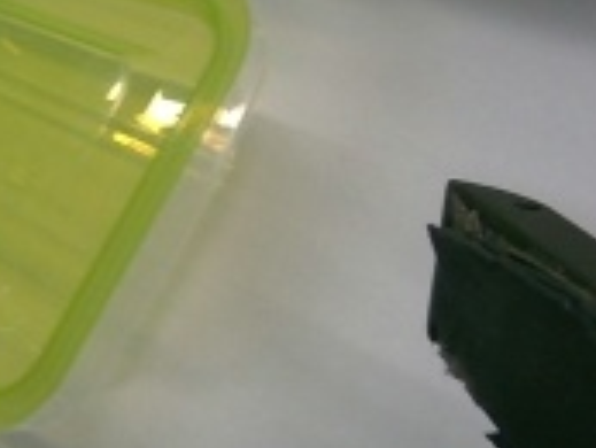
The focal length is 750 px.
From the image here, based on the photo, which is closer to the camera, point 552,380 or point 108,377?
point 552,380

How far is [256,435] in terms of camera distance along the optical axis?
0.582 ft

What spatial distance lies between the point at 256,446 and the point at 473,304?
0.300ft

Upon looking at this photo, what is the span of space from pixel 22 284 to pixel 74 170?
3.6cm

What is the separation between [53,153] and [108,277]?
3.40 inches

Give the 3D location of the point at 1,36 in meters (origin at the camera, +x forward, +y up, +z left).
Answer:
(0.230, 0.062, 0.096)

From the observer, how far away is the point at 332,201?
192mm

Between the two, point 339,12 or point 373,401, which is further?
point 339,12

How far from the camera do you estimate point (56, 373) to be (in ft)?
0.45

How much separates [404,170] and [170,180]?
66mm

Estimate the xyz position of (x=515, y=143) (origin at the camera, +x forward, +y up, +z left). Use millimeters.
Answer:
(186, 19, -49)

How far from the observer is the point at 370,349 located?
178 mm

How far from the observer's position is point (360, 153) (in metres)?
0.19

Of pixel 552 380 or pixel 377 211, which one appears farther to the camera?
pixel 377 211

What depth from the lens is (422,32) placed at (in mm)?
201

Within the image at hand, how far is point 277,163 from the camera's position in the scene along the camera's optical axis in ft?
0.65

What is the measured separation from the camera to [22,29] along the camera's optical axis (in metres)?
0.23

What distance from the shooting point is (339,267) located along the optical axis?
186mm

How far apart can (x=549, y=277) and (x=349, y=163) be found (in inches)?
4.37

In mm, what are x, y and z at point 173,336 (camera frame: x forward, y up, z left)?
(189, -28, 32)

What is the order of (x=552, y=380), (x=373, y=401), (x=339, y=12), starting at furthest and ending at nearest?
(x=339, y=12)
(x=373, y=401)
(x=552, y=380)

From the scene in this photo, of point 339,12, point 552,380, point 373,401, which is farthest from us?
point 339,12

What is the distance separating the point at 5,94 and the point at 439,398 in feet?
0.50
